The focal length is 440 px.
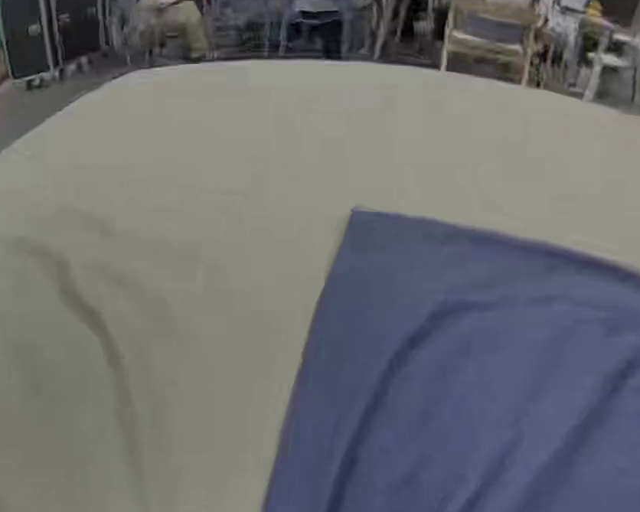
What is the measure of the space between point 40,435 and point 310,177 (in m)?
0.432

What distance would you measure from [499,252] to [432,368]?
0.178 metres

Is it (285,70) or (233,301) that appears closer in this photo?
(233,301)

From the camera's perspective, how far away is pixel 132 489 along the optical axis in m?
0.249

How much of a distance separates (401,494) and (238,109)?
79.1cm

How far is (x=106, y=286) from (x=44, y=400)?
0.456ft

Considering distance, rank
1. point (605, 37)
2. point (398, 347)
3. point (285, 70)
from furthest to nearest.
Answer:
point (605, 37)
point (285, 70)
point (398, 347)

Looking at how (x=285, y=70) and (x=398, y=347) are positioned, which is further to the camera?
(x=285, y=70)

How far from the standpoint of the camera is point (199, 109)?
872 mm

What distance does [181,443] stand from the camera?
278 millimetres

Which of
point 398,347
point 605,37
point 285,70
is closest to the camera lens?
point 398,347

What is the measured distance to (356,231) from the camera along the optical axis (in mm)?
471

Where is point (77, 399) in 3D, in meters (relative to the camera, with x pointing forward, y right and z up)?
(0.311, -0.202, -0.103)

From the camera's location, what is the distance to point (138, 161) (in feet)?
2.217

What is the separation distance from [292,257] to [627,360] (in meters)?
0.335

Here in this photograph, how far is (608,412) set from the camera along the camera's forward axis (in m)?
0.274

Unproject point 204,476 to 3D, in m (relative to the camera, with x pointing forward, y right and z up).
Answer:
(0.256, -0.082, -0.139)

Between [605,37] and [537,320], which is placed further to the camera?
[605,37]

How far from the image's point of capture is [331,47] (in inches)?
133.90

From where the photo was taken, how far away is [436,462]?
25.4cm

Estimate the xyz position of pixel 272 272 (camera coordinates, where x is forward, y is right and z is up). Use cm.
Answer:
(42.2, -4.6, -1.5)

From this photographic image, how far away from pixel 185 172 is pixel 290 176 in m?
0.158

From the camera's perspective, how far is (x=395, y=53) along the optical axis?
12.850ft
